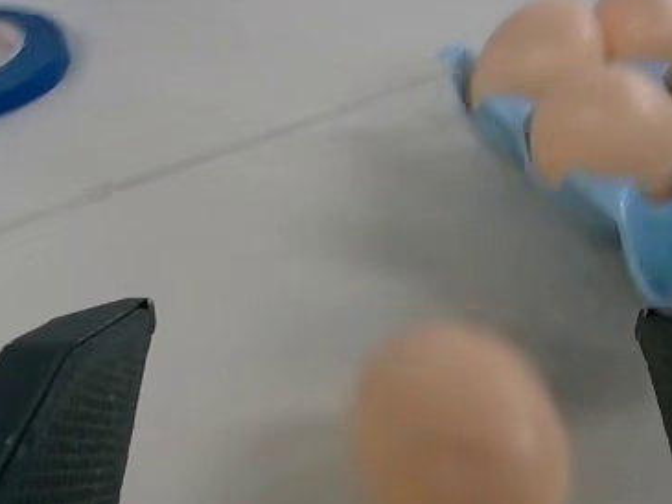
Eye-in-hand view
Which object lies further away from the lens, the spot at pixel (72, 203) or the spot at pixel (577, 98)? the spot at pixel (72, 203)
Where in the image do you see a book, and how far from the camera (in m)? not in frame
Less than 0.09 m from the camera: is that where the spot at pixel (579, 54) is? no
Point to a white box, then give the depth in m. not in view
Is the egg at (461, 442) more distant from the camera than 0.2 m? no
